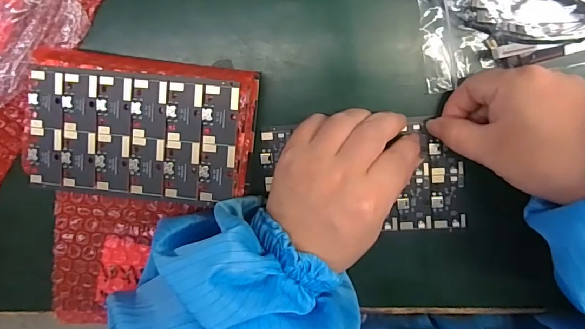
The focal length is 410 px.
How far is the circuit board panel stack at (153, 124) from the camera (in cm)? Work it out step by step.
Edges: (27, 119), (253, 144)
Physical size ≈ 15.1 cm
Apparent size = √((253 - 27)² + (144 - 119)²) = 227 px
Depth = focal length × physical size / apparent size = 410 × 15.1 / 227 = 27.3 cm
